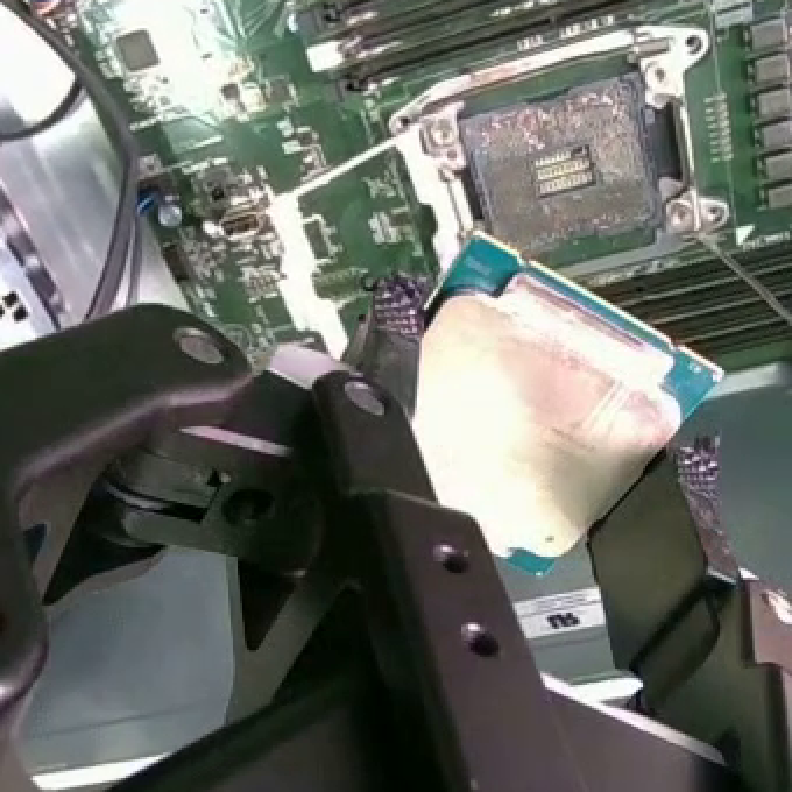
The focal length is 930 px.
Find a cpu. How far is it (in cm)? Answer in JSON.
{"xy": [520, 448], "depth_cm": 14.7}
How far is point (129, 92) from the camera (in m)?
0.30
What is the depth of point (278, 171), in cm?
31.0
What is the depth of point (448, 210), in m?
0.31
